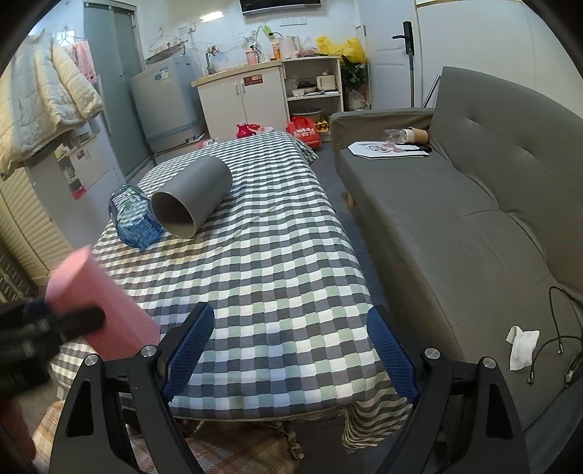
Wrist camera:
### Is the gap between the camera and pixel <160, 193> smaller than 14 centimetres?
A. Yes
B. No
B. No

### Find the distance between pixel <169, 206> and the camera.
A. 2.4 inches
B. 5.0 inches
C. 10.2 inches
C. 10.2 inches

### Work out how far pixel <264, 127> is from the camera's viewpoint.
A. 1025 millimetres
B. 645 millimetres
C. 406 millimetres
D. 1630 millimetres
D. 1630 millimetres

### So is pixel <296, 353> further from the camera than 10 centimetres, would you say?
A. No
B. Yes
B. Yes

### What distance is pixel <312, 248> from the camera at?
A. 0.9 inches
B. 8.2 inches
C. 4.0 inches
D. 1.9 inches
B. 8.2 inches

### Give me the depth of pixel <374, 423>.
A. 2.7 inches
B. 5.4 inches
B. 5.4 inches

